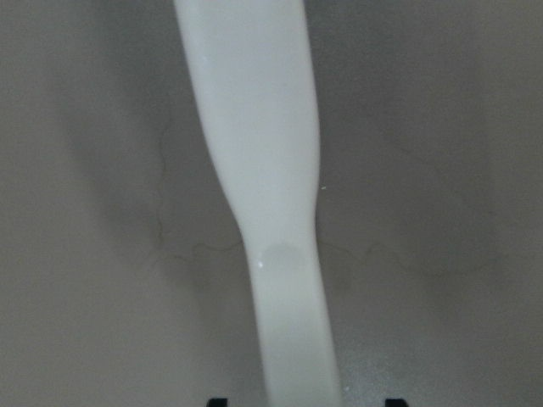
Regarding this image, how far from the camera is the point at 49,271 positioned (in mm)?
194

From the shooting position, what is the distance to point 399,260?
0.611ft

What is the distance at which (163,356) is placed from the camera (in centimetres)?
20.1

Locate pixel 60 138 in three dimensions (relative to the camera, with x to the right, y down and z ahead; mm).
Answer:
(-98, -29, 181)

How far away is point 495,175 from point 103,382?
8.65 inches

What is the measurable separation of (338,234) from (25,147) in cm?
15.2

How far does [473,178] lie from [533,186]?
28mm

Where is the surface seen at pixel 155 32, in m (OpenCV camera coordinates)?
(-0.051, -0.074, 0.172)

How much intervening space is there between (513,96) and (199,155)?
0.467ft

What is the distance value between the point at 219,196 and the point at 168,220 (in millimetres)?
27

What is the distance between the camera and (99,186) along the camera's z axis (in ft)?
0.607

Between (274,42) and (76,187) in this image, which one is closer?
(274,42)

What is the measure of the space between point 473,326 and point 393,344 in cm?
4.0

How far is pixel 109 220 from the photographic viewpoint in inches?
7.40

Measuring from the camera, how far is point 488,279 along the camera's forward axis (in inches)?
7.35

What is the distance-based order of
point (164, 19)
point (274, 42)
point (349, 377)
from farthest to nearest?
point (349, 377), point (164, 19), point (274, 42)

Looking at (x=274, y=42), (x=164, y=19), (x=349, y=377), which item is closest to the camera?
(x=274, y=42)

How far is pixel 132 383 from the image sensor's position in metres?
0.204

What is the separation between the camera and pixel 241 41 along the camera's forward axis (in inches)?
5.87

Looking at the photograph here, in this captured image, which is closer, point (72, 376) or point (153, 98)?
point (153, 98)

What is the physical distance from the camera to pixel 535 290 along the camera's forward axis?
0.613 ft

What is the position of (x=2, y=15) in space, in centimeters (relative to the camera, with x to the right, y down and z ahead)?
(-11.9, -8.3, 17.2)
